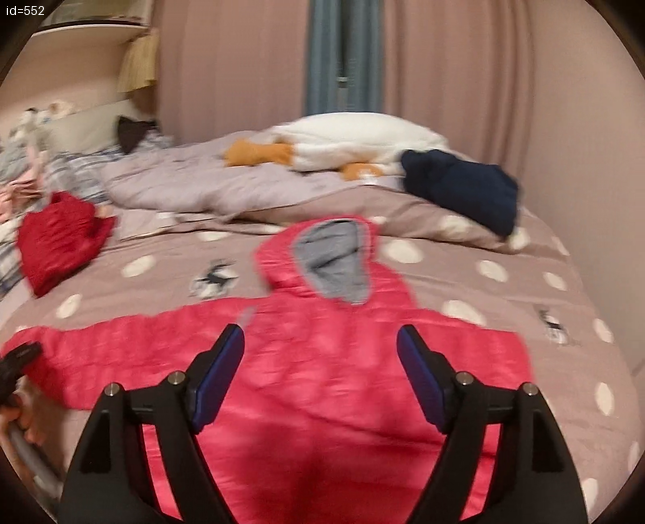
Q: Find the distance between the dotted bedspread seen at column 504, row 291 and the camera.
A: 36.7 cm.
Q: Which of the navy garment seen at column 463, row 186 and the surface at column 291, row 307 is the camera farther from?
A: Probably the navy garment seen at column 463, row 186.
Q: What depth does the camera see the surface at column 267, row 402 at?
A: Roughly 19.5 cm from the viewpoint.
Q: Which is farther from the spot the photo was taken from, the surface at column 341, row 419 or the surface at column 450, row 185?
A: I'd go with the surface at column 450, row 185.
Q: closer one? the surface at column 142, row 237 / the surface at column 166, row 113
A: The surface at column 142, row 237 is the nearer one.
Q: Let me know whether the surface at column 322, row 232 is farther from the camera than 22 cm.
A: yes
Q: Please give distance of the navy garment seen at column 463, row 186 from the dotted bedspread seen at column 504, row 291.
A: ~23.9 cm
